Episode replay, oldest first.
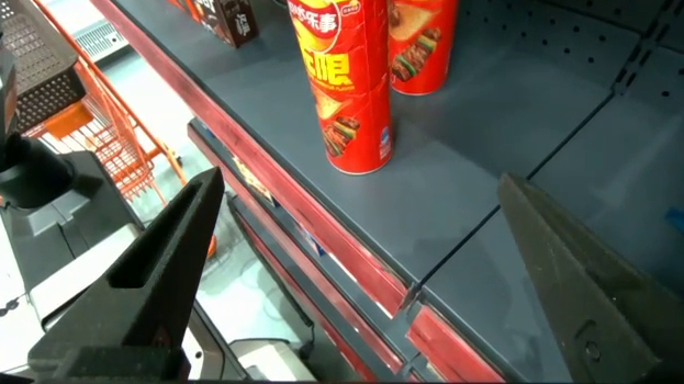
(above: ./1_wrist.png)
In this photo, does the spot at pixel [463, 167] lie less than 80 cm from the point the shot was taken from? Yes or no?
Yes.
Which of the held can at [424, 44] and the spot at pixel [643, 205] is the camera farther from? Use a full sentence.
Between the held can at [424, 44] and the spot at pixel [643, 205], the more distant from the lens is the held can at [424, 44].
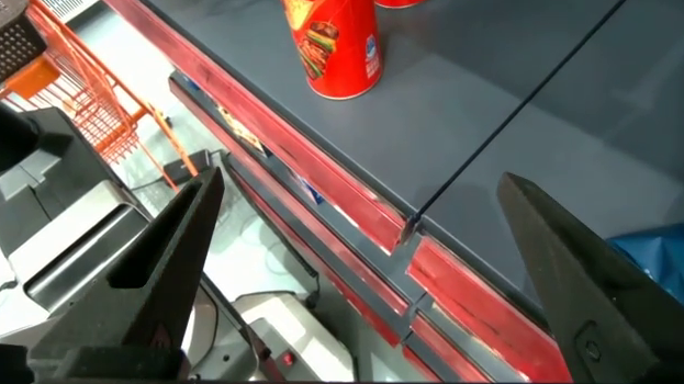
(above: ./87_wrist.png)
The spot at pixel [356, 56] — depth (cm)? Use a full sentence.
The spot at pixel [356, 56] lies at roughly 26.1 cm from the camera.
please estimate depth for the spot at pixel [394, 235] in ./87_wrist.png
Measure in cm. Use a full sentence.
From the lens, the spot at pixel [394, 235] in ./87_wrist.png is about 25.9 cm away.
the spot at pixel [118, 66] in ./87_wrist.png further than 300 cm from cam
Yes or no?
No.
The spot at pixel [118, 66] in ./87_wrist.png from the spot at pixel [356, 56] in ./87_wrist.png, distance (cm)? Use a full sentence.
Taking depth into account, the spot at pixel [118, 66] in ./87_wrist.png and the spot at pixel [356, 56] in ./87_wrist.png are 218.7 cm apart.
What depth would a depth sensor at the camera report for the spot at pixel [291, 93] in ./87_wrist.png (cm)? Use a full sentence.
From where the picture was taken, the spot at pixel [291, 93] in ./87_wrist.png is about 31.9 cm away.
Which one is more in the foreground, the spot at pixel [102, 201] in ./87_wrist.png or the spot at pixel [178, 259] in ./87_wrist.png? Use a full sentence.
Of the spot at pixel [102, 201] in ./87_wrist.png and the spot at pixel [178, 259] in ./87_wrist.png, the camera is closer to the spot at pixel [178, 259] in ./87_wrist.png.
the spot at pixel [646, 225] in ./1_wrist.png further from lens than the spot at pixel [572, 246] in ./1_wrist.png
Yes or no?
Yes.
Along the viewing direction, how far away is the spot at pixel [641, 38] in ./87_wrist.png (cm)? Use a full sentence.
The distance from the camera to the spot at pixel [641, 38] in ./87_wrist.png is 28.1 cm.
